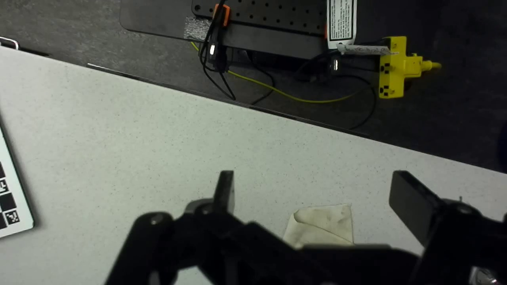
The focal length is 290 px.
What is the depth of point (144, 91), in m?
0.539
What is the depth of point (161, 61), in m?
1.438
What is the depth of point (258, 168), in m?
0.542
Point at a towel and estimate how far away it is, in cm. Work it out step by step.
Pixel: (325, 223)
Endpoints: (286, 227), (352, 224)
Apparent span = √((352 − 286)² + (227 − 224)²) = 66 px
True span ≈ 12.2 cm
Depth = focal length × true span ÷ apparent span = 290 × 12.2 ÷ 66 = 53.6 cm
